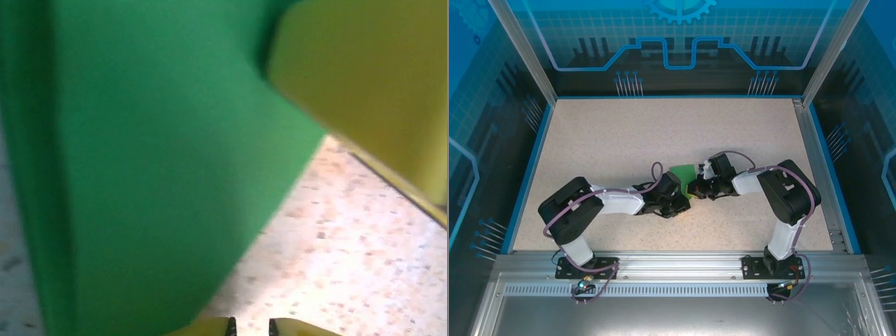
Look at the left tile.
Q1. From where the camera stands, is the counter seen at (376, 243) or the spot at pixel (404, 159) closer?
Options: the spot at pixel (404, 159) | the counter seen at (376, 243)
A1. the spot at pixel (404, 159)

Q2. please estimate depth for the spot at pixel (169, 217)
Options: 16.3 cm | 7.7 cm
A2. 7.7 cm

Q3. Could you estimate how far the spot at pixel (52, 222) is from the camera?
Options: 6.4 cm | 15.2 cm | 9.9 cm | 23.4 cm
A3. 6.4 cm

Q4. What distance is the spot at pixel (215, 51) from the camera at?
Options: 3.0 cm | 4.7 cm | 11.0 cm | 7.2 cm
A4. 7.2 cm

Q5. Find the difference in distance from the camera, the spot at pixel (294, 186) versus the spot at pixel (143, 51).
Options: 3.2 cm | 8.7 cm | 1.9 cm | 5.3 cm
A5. 3.2 cm

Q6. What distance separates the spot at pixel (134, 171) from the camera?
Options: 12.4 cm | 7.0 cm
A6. 7.0 cm

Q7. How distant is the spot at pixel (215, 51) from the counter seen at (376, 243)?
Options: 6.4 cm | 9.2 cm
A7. 9.2 cm

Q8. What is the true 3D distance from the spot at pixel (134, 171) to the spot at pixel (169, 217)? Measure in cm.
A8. 1.3 cm.

